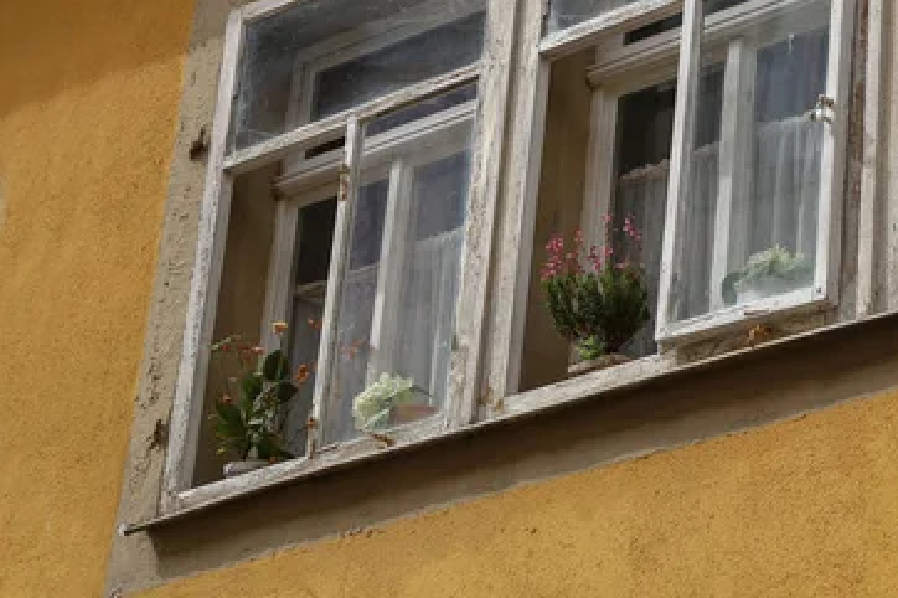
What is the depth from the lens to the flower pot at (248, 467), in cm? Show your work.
Edges: (222, 472), (266, 461)
Actual size across the line of sight ≈ 12.3 cm
Apparent size = sqrt((266 - 222)^2 + (472 - 461)^2) = 45 px
Focal length ≈ 2950 px
Depth = focal length * actual size / apparent size = 2950 * 12.3 / 45 = 806.3 cm
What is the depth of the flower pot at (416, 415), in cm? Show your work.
Edges: (390, 421), (436, 409)
Actual size across the line of sight ≈ 12.3 cm
Apparent size = sqrt((436 - 390)^2 + (421 - 409)^2) = 48 px
Depth = focal length * actual size / apparent size = 2950 * 12.3 / 48 = 755.9 cm
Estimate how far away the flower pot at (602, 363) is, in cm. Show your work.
Edges: (566, 372), (627, 355)
Actual size across the line of sight ≈ 15.2 cm
Apparent size = sqrt((627 - 566)^2 + (372 - 355)^2) = 63 px
Depth = focal length * actual size / apparent size = 2950 * 15.2 / 63 = 711.7 cm
